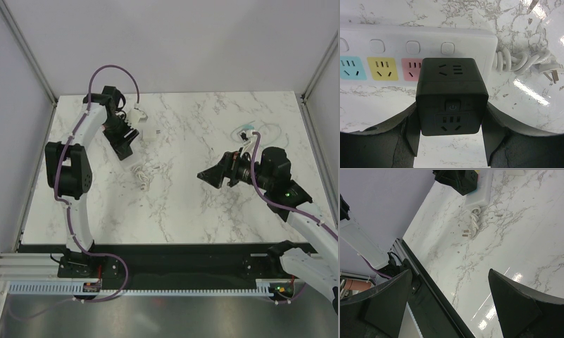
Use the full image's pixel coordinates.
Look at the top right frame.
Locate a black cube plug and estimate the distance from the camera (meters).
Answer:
(452, 80), 0.118 meters

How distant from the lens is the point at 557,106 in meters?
0.28

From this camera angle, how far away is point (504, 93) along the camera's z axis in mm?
250

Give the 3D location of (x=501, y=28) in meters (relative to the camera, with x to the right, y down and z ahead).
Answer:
(0.065, -0.076, 0.186)

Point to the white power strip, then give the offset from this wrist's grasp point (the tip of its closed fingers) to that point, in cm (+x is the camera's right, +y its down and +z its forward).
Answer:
(385, 42), offset (-7.8, -6.8, 1.0)

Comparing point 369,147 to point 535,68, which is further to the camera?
point 535,68

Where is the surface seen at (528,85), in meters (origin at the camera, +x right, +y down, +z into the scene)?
(0.133, 0.002, 0.243)

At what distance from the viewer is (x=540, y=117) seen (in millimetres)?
295

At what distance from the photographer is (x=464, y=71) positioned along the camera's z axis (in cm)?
12.9

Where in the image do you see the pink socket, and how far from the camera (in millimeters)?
(411,68), 180 millimeters

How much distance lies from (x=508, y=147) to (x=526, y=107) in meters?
0.23

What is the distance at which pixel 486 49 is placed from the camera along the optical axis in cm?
17.0

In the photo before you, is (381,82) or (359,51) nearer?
(359,51)

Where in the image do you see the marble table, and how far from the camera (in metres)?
[455,14], 0.173 metres

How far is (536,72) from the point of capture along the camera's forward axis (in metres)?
0.23

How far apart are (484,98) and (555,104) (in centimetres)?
24.8

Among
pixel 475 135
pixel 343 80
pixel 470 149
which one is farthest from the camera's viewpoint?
pixel 470 149

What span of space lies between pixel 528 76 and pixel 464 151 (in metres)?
0.24

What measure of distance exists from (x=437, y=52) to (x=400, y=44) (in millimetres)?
45

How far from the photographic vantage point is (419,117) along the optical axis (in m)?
0.12

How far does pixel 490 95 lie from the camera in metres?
0.25
